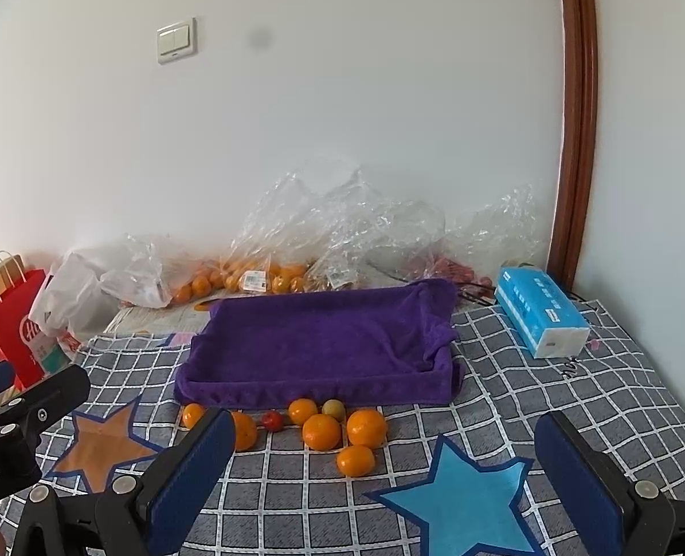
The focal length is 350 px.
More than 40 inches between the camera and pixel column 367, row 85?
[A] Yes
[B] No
B
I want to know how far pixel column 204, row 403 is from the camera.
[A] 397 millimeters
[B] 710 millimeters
A
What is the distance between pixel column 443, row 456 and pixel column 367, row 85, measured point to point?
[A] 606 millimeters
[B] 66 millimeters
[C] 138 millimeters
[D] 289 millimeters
A
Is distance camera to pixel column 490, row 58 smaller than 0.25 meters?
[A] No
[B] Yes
A
